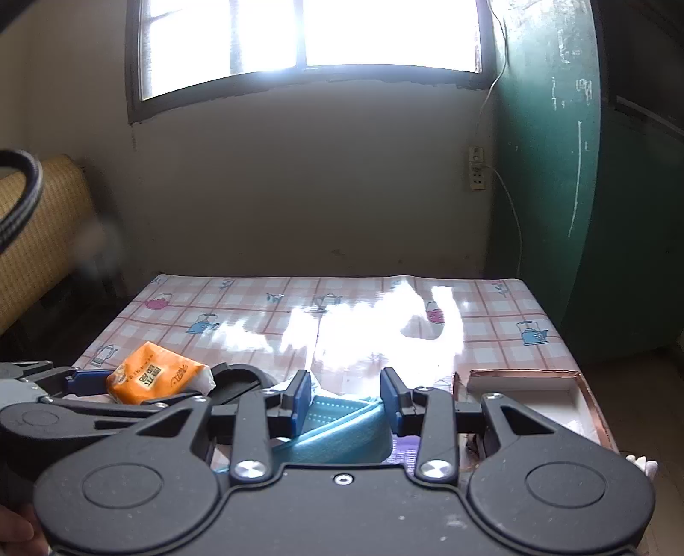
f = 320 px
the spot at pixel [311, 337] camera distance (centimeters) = 49.9
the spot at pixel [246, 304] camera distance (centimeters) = 58.9
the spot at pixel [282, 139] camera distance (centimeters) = 99.4
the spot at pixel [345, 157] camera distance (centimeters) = 103.4
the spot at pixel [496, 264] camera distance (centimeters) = 112.6
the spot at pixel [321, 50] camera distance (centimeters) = 85.9
